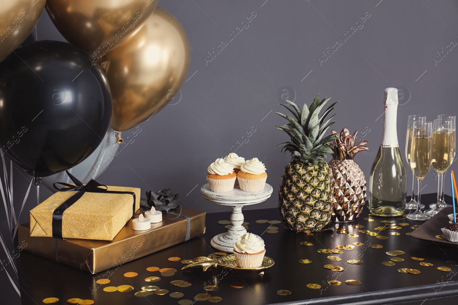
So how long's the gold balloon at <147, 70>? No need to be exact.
0.3 metres
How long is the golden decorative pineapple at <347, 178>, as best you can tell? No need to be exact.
0.2 metres
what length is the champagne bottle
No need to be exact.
0.3 metres
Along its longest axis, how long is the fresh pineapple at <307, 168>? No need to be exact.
0.3 metres
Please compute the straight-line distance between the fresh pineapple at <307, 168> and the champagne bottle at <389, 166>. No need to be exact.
0.3 metres
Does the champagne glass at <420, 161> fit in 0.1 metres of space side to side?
yes
